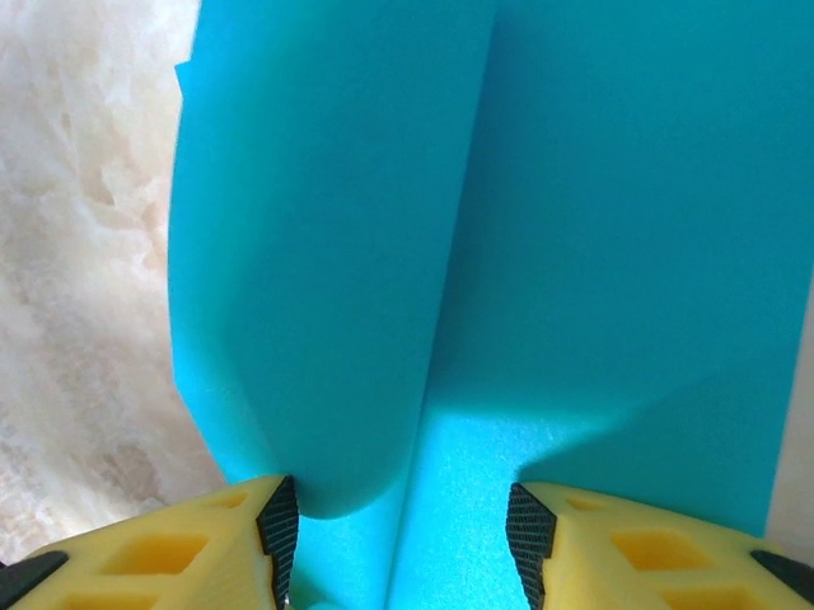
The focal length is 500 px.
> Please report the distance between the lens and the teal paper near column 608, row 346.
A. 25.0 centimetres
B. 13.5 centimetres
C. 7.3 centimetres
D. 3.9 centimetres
C
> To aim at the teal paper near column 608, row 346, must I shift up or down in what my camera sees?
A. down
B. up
B
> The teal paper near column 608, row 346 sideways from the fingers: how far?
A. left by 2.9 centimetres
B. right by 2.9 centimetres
B
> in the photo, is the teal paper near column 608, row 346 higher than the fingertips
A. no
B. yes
B
